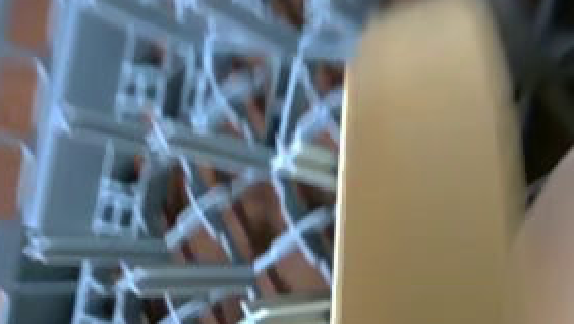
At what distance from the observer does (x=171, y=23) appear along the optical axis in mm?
320

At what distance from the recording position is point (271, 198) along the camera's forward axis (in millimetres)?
309

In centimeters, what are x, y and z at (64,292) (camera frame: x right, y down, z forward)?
(-11.9, 6.9, 33.9)

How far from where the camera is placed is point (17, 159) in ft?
1.023

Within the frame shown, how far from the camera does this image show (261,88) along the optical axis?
31.5cm

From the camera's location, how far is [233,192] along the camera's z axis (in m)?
0.318

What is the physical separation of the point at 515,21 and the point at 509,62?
1.7 centimetres

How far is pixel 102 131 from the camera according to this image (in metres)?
0.281

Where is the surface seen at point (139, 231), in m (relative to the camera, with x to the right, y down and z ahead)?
(-0.076, 0.036, 0.331)

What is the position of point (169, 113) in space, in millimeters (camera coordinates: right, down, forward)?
(-60, -24, 338)

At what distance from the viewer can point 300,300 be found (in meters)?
0.285

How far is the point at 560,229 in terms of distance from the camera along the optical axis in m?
0.155

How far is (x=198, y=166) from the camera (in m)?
0.325
